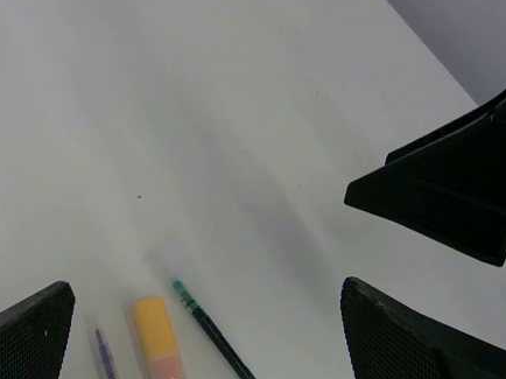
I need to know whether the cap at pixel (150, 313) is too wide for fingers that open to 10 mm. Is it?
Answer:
Yes
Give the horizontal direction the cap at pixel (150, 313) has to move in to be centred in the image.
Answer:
right
